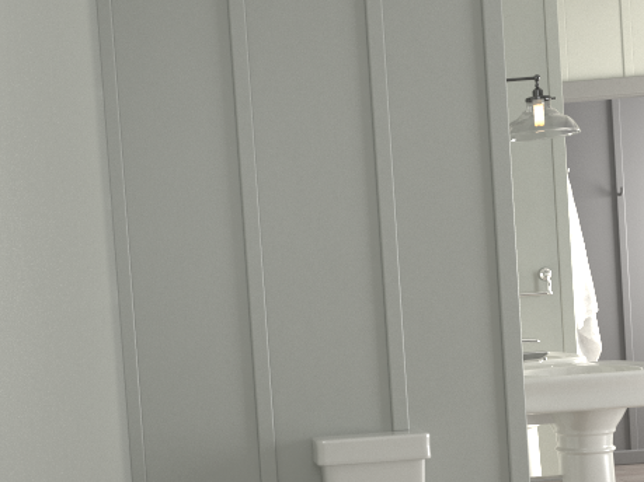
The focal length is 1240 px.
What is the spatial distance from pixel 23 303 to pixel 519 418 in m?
2.95

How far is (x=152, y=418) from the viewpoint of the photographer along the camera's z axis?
12.0 feet

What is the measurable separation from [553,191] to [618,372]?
1781 millimetres

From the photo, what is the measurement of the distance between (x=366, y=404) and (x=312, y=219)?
575 mm

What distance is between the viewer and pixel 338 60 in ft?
12.4

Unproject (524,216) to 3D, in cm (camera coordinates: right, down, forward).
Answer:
(86, -10, 565)

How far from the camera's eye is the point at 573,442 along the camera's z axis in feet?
13.8

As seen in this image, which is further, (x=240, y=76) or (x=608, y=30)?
(x=608, y=30)

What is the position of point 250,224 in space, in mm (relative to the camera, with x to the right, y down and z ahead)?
(-212, -48, 3713)

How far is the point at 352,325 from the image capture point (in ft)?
12.3

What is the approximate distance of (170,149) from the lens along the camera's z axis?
146 inches

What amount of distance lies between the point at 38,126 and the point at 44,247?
14 centimetres

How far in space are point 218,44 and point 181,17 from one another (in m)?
0.13

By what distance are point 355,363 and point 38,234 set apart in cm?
261

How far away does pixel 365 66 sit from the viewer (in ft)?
12.4

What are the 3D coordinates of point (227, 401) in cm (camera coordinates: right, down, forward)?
(-28, 48, 369)

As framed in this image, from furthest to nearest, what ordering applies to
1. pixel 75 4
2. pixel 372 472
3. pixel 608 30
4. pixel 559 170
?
pixel 608 30 → pixel 559 170 → pixel 372 472 → pixel 75 4

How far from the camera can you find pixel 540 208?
18.6ft

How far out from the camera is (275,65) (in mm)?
3757

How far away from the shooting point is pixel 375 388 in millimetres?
3748

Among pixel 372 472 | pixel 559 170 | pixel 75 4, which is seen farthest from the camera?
pixel 559 170

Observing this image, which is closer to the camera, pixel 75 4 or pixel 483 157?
pixel 75 4
